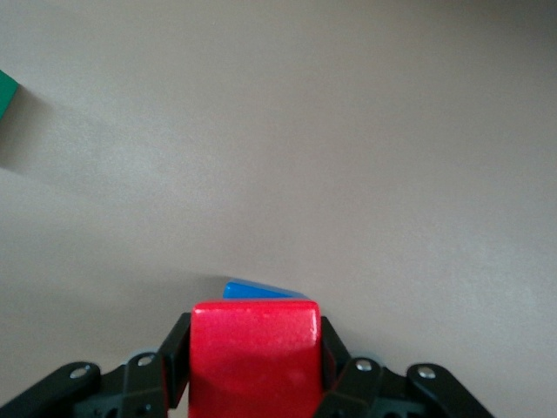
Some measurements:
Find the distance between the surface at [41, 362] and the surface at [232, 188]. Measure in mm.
About 162 millimeters.
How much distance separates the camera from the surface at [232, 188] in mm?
About 233 millimeters.
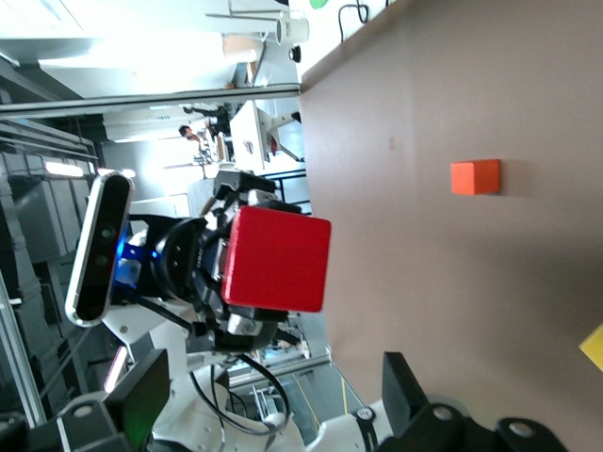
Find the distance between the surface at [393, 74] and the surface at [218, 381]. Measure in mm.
About 694 millimeters.
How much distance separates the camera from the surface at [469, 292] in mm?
About 668 millimeters.
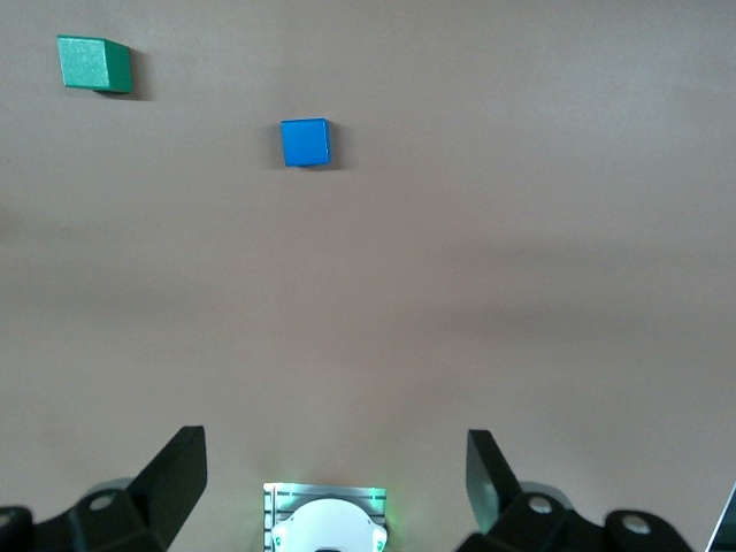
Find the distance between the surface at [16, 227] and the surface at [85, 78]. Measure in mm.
About 236 millimeters.
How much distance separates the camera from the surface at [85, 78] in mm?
About 471 millimeters.
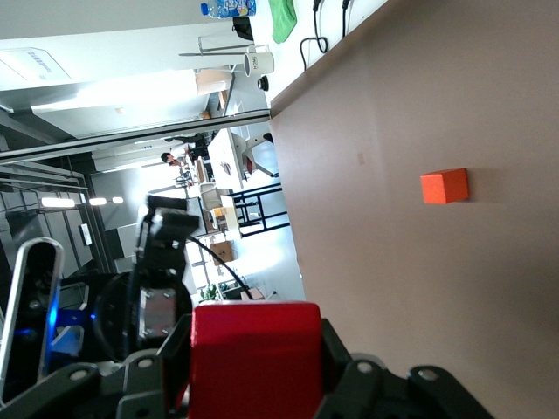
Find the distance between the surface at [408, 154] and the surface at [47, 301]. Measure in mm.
About 628 millimeters.
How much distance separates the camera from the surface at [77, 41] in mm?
About 2361 millimeters.
